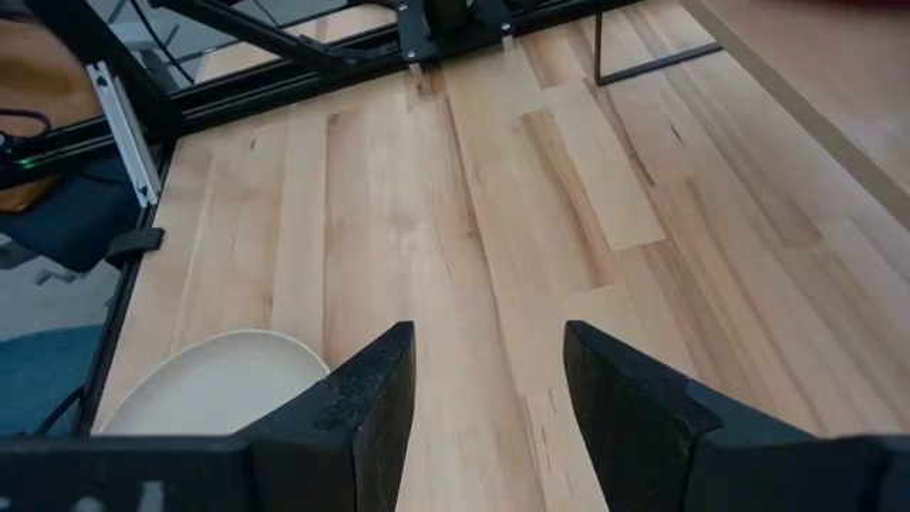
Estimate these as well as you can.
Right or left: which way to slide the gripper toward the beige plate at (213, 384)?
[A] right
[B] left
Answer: [B]
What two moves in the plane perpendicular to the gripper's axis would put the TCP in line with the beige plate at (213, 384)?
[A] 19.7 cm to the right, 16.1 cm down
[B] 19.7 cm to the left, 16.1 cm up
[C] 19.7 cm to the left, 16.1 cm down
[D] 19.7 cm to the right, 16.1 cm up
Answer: [C]
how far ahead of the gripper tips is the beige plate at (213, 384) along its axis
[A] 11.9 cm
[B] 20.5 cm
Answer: [B]
